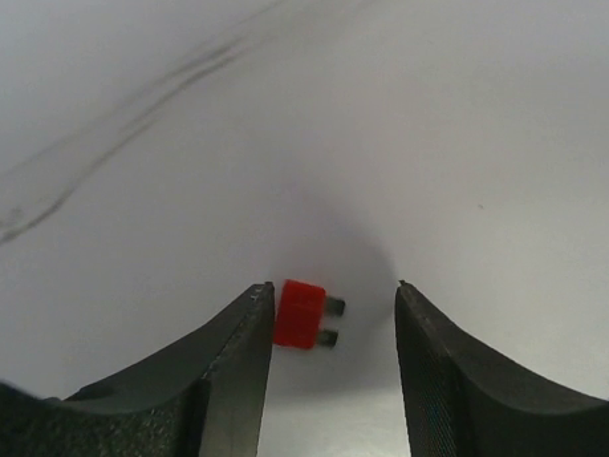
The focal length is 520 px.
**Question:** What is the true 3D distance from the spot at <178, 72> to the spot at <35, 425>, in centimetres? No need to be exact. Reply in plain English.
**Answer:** The distance from the spot at <178, 72> to the spot at <35, 425> is 13 centimetres.

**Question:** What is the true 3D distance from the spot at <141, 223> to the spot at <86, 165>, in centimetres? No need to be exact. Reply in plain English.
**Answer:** The distance from the spot at <141, 223> to the spot at <86, 165> is 2 centimetres.

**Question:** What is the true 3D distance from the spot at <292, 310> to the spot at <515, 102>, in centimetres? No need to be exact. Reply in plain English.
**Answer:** The distance from the spot at <292, 310> to the spot at <515, 102> is 9 centimetres.

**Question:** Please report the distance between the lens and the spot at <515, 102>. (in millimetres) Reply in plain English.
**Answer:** In this image, the depth of the spot at <515, 102> is roughly 151 millimetres.

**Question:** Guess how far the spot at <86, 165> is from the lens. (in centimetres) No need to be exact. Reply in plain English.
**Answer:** The camera sees the spot at <86, 165> at a depth of 15 centimetres.

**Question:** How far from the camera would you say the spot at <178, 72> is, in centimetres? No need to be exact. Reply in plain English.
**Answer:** In this image, the depth of the spot at <178, 72> is roughly 15 centimetres.

